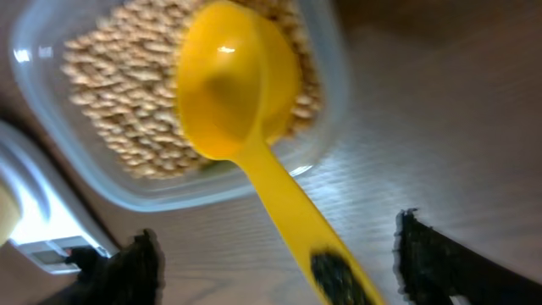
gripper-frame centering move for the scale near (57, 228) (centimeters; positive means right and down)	[-23.7, 13.3]
